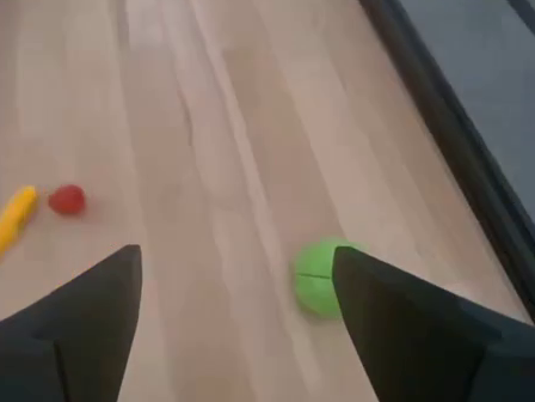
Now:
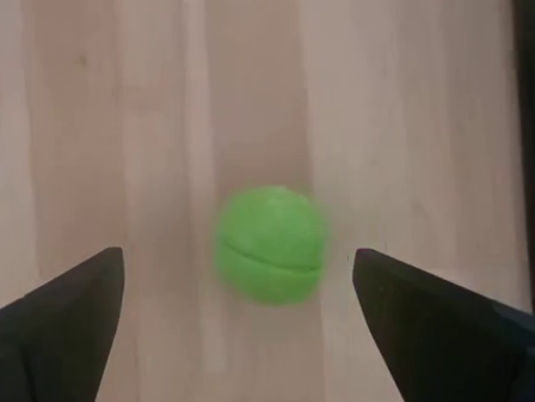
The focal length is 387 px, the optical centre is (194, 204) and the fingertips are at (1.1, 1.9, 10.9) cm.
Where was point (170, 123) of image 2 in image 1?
[243, 216]
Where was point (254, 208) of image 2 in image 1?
[318, 248]
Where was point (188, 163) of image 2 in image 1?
[260, 238]
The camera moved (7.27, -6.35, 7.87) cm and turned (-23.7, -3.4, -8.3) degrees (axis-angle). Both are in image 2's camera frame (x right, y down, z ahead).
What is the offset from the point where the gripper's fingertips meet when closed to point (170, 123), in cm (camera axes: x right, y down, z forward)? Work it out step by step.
In image 1: (243, 216)
Lens distortion: small
Without the rotation = (243, 216) rotated by (23.7, 3.4, 8.3) degrees = (281, 58)
Parallax in x = 281 - 170 = 111 px
Pixels from centre = 281 - 194 = 87 px
Depth = (focal length * move right - pixels from centre * move ahead) / parallax = (387 * 7.27 - 87 * 7.87) / 111 = (2813.49 - 684.69) / 111 = 2128.8 / 111 = 19.2 cm
Right of the camera = (x - centre x) * depth / focal length = (170 - 194) * 19.2 / 387 = -1.2 cm
Down from the camera = (y - centre y) * depth / focal length = (123 - 204) * 19.2 / 387 = -4.0 cm
From the fingertips = (right, down, depth) - fingertips = (-1.2, -4.0, 19.2) - (1.1, 1.9, 10.9) = (-2.3, -5.9, 8.3) cm
Between the fingers? no
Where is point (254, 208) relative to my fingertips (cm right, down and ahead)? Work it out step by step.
In image 1: (318, 248)
Lens distortion: small
Without the rotation = (318, 248) rotated by (23.7, 3.4, 8.3) degrees = (352, 105)
Parallax in y = 105 - 208 = -103 px
Pixels from centre = 105 - 204 = -99 px
Depth = (focal length * move down - pixels from centre * move ahead) / parallax = (387 * (-6.35) - (-99) * 7.87) / (-103) = (-2457.45 - (-779.13)) / (-103) = -1678.32 / (-103) = 16.3 cm
Right of the camera = (x - centre x) * depth / focal length = (254 - 194) * 16.3 / 387 = 2.5 cm
Down from the camera = (y - centre y) * depth / focal length = (208 - 204) * 16.3 / 387 = 0.2 cm
From the fingertips = (right, down, depth) - fingertips = (2.5, 0.2, 16.3) - (1.1, 1.9, 10.9) = (1.4, -1.7, 5.4) cm
Between the fingers? no
